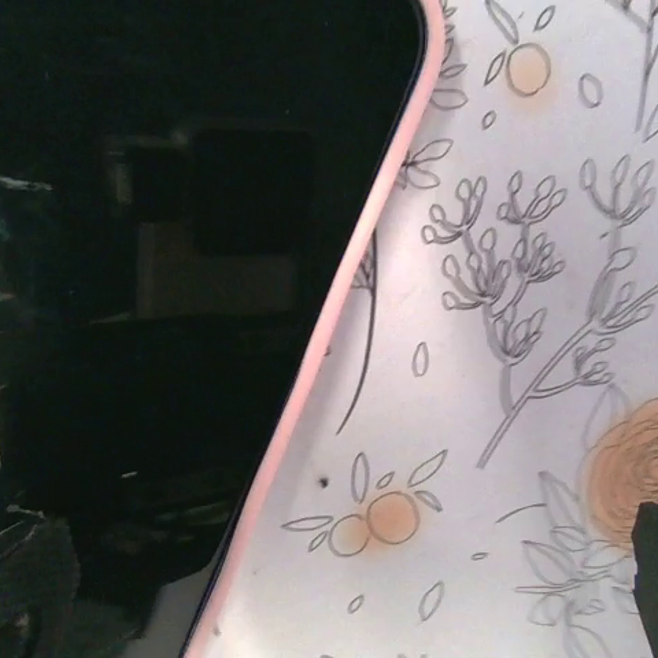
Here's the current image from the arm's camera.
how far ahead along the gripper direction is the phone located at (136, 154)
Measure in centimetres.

2.8 cm.

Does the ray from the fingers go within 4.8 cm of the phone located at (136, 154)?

no

